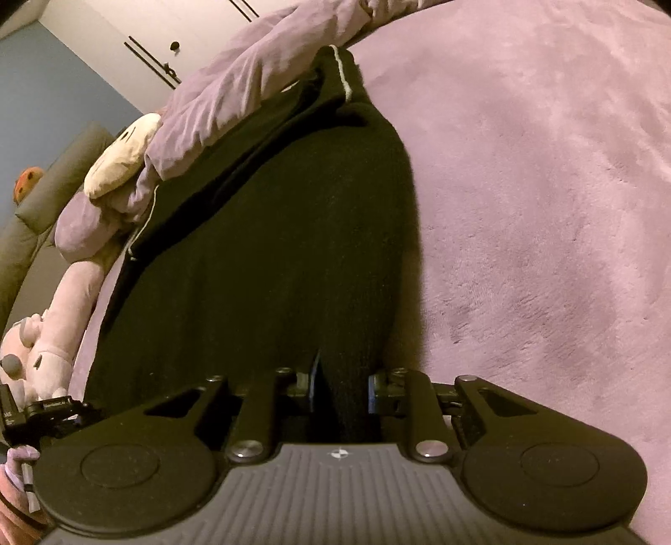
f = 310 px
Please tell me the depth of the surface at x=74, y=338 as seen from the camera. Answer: I'd say 605 mm.
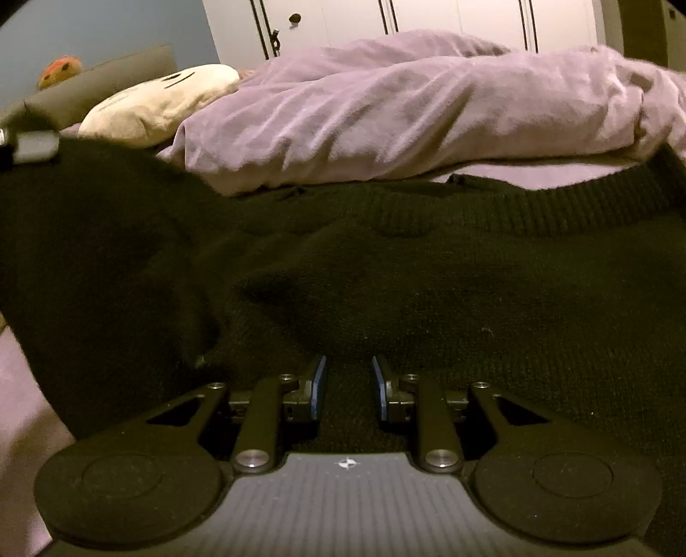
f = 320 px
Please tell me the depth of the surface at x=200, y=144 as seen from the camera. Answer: I'd say 360 mm.
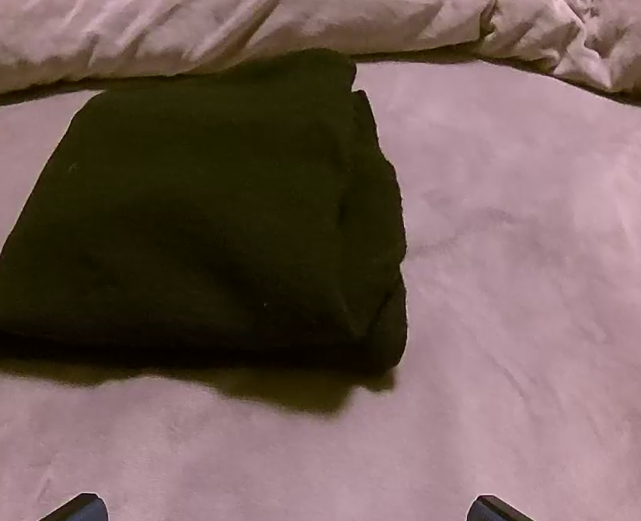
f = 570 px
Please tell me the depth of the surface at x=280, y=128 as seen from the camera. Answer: I'd say 411 mm.
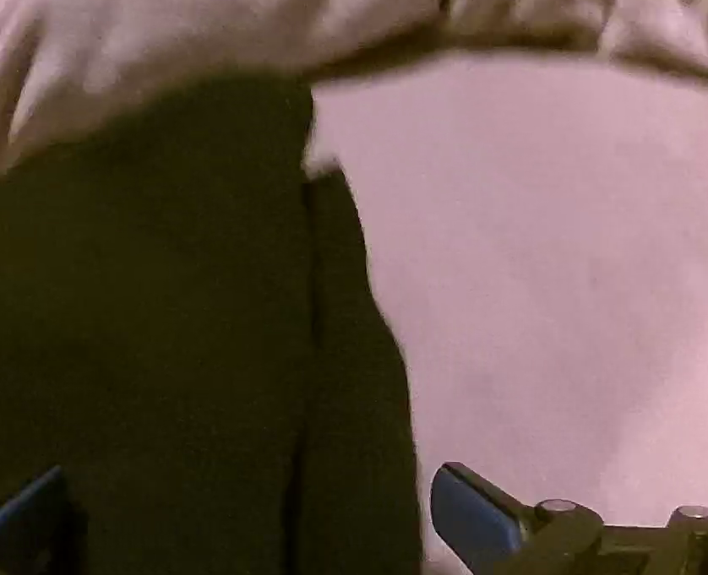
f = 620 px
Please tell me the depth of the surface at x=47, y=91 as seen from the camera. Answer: I'd say 351 mm.
